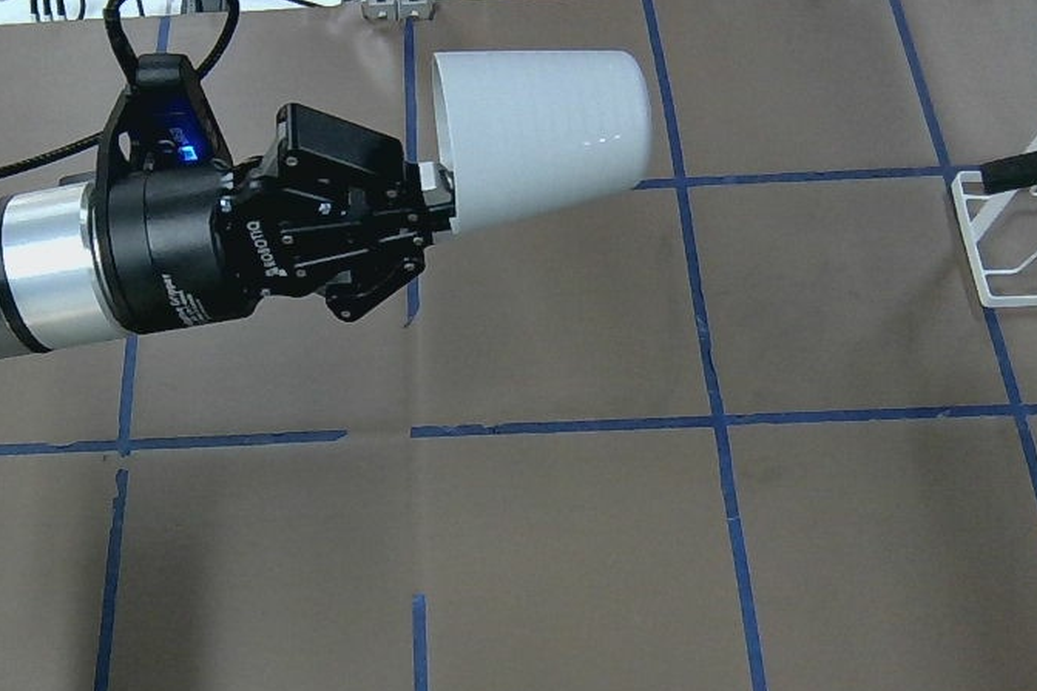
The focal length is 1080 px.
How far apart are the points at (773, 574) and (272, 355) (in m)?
0.44
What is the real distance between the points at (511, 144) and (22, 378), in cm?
62.0
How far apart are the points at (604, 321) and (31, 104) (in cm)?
59.2
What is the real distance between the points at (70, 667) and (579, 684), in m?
0.38
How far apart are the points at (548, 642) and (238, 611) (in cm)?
23.7
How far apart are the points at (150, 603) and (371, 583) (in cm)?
17.2
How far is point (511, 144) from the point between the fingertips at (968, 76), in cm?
19.4
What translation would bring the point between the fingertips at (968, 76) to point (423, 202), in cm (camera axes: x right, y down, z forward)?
-22.5, 4.3, 4.0
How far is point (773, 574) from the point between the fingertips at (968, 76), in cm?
45.3
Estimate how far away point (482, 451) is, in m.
0.87
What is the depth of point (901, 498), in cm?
83.7
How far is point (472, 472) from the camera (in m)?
0.87
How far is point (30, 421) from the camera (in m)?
0.91
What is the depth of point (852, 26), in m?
1.04
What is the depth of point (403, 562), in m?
0.84
